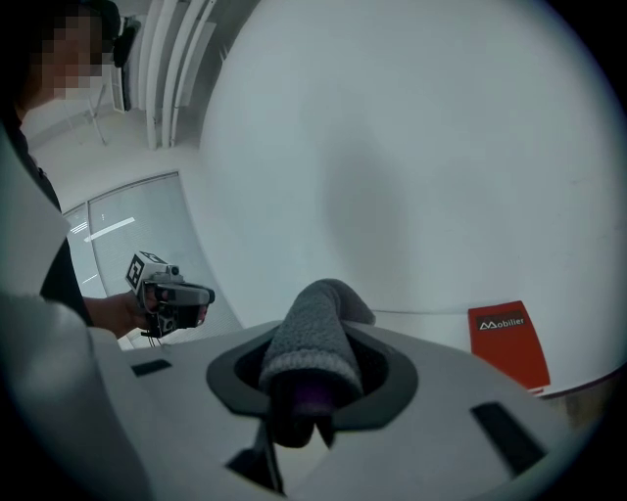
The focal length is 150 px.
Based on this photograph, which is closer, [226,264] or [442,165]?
[442,165]

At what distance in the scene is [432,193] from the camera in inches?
11.51

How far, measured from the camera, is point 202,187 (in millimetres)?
1211

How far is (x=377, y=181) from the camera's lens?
14.68 inches

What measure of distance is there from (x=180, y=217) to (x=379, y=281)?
181.1 cm

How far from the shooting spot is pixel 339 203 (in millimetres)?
479

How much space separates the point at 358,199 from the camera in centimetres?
43.1

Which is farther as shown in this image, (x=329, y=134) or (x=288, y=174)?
(x=288, y=174)

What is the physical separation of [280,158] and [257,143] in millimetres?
208

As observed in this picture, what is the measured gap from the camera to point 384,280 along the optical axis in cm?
47.2

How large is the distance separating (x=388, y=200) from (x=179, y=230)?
1765mm

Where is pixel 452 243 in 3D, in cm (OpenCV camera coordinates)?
(35.1, -1.1, 29.6)

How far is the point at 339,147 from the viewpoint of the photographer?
0.400 meters

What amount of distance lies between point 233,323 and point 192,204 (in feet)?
4.405

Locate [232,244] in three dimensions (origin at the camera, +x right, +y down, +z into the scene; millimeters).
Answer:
(-628, -27, 1056)

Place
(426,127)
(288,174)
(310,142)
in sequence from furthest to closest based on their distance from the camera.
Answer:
(288,174)
(310,142)
(426,127)

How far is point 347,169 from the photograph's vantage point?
0.415 m
